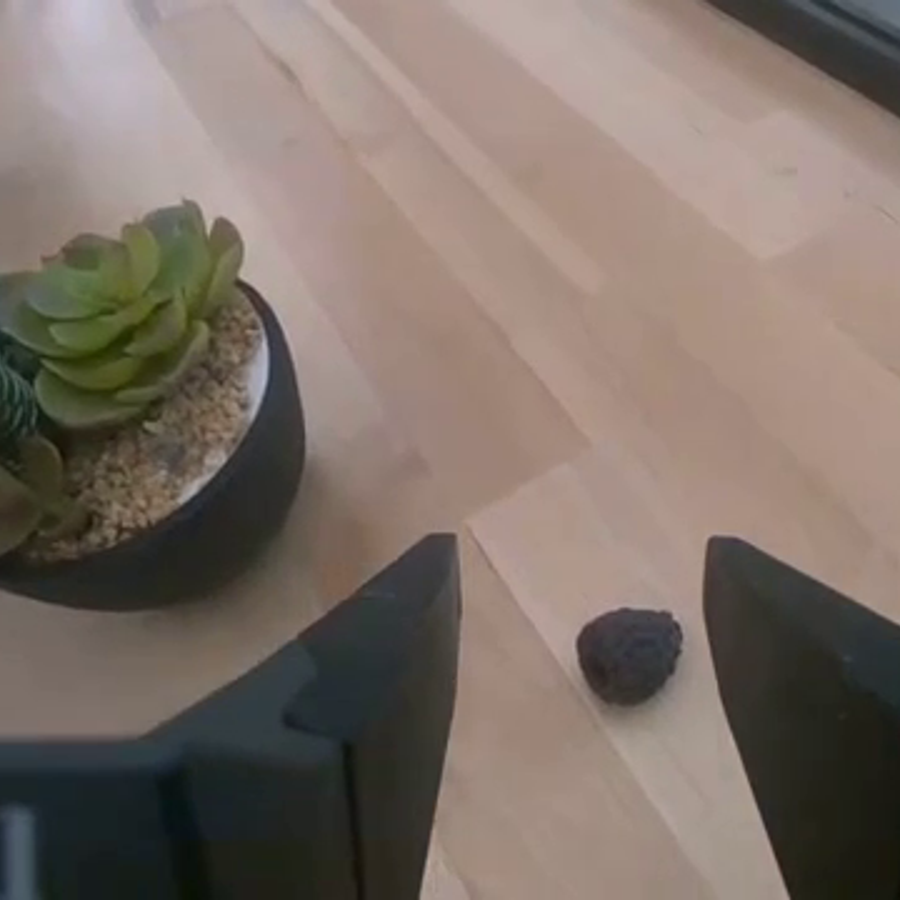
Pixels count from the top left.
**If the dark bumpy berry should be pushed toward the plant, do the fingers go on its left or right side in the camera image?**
right

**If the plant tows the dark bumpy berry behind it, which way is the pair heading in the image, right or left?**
left

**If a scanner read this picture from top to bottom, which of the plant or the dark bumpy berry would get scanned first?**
the plant

